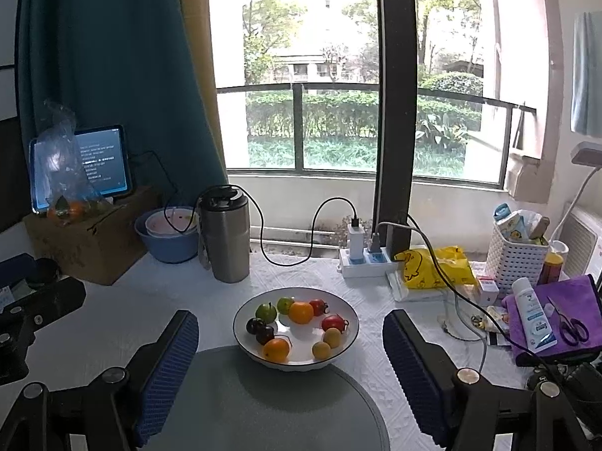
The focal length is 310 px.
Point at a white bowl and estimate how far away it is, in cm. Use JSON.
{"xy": [301, 336], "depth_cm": 42.8}
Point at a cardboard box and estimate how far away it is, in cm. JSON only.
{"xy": [95, 250], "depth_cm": 49.7}
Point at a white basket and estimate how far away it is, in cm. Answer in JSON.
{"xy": [510, 261], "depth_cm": 42.7}
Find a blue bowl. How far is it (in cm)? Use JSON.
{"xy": [176, 248], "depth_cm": 58.7}
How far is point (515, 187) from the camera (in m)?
1.682
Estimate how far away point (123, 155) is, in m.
0.627
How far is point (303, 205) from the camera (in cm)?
212.0
